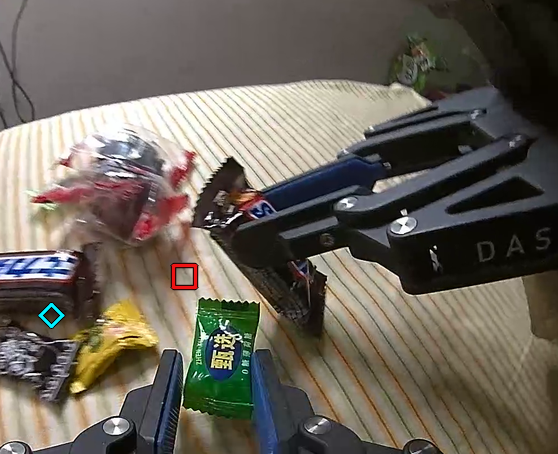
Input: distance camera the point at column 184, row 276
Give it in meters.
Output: 0.160 m.
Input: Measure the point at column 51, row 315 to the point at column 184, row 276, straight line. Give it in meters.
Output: 0.066 m.
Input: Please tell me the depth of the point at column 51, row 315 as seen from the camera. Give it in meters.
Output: 0.119 m.
